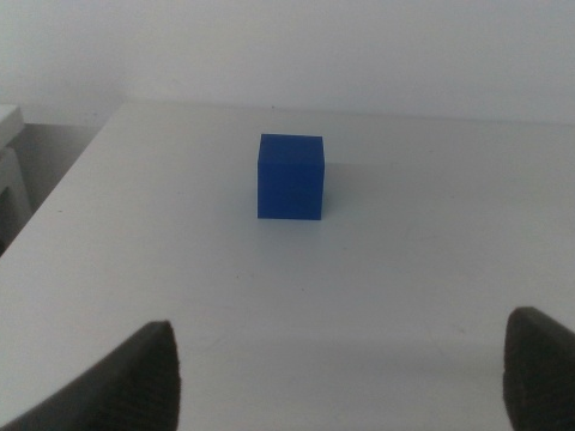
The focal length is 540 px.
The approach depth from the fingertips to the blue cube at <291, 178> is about 29.6cm.
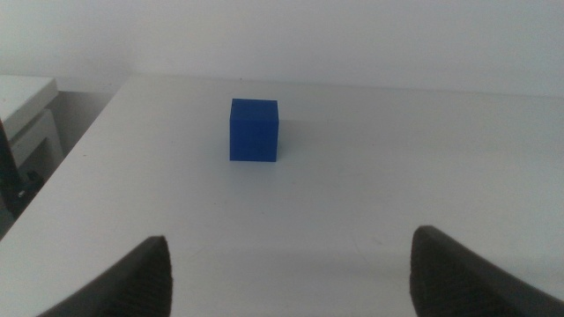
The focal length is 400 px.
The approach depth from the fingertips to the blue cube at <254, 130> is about 29.7cm.
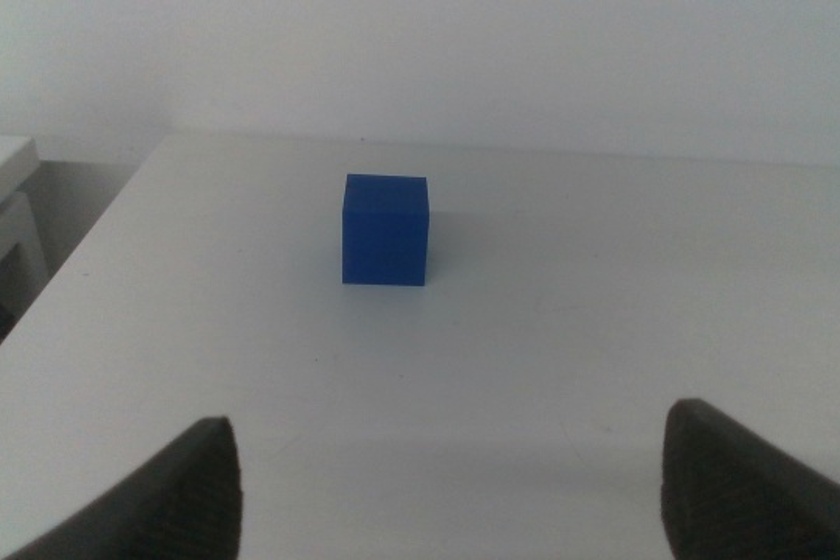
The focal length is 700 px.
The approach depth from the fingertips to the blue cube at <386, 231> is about 29.7cm.
